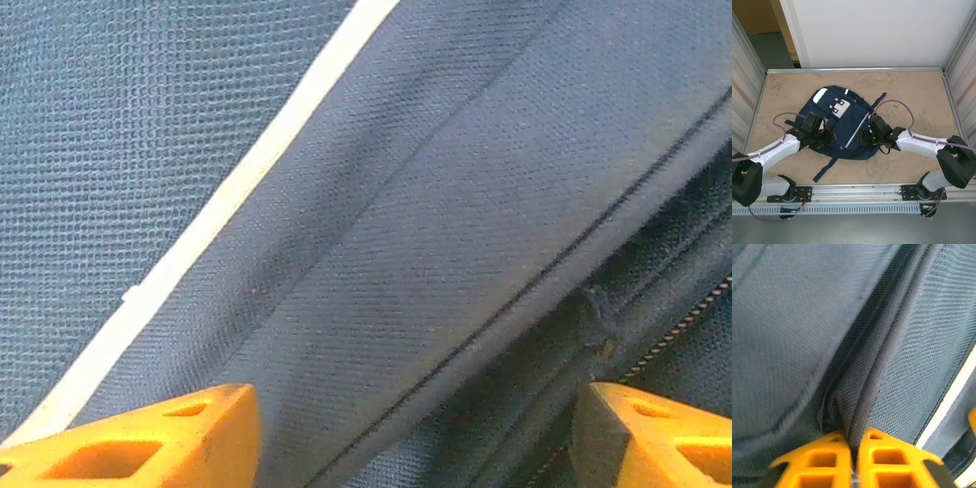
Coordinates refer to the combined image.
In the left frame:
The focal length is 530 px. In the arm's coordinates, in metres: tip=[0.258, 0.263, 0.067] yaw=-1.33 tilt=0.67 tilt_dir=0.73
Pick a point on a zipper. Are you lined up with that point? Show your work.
Zipper: at (718, 295)
Where the gripper would land if it went straight down: (419, 408)
Error right in the picture ≈ 0.050 m
Error up in the picture ≈ 0.021 m
Picture right, in the arm's axes = (cos(yaw), sin(yaw)) = (cos(-1.33), sin(-1.33)) = (0.238, -0.971)
Picture up, in the arm's axes = (-sin(yaw), cos(yaw)) = (0.971, 0.238)
Move = error right · picture right + error up · picture up = 0.050 · (0.238, -0.971) + 0.021 · (0.971, 0.238) = (0.032, -0.044) m
Target = tip + move = (0.258, 0.263) + (0.032, -0.044) = (0.290, 0.219) m
Length of the move = √(0.032² + (-0.044)²) = 0.054 m
Lined up (within 0.02 m)? 0.054 ≥ 0.02, so no
